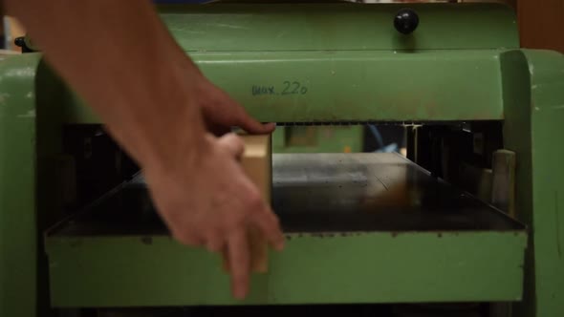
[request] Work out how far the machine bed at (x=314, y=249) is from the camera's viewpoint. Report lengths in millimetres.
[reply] Roughly 1026 millimetres from the viewpoint.
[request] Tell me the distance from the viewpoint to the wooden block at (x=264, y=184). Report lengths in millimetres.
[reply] 953 millimetres.
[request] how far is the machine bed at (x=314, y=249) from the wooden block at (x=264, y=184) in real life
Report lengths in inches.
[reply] Just about 5.3 inches.
